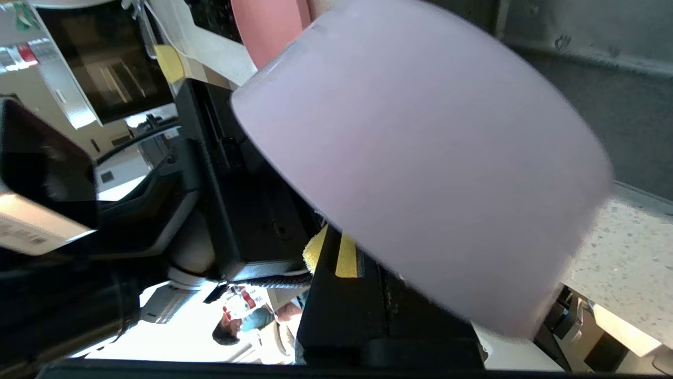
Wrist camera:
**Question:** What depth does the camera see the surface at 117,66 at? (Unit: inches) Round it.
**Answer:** Its depth is about 43 in.

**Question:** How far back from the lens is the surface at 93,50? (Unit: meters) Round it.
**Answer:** Somewhere near 1.03 m.

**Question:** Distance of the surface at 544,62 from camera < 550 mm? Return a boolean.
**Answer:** True

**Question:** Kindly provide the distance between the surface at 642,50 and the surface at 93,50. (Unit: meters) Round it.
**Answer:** 1.29 m or so.

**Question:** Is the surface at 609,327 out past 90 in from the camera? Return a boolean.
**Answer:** False

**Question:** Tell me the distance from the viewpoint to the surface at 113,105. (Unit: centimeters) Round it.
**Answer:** The camera is 114 cm from the surface at 113,105.

